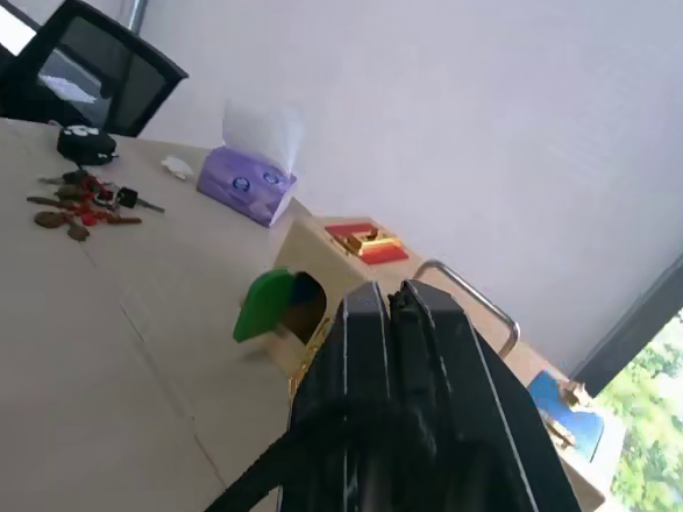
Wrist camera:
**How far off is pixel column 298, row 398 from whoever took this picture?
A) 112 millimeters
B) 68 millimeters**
B

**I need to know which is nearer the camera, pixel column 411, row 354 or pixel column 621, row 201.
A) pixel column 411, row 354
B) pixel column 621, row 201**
A

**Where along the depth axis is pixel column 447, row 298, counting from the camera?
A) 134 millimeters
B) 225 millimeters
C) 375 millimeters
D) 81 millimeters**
D

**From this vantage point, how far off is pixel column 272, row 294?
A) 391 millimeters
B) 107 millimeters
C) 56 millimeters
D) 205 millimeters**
A

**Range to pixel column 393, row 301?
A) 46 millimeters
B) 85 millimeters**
B

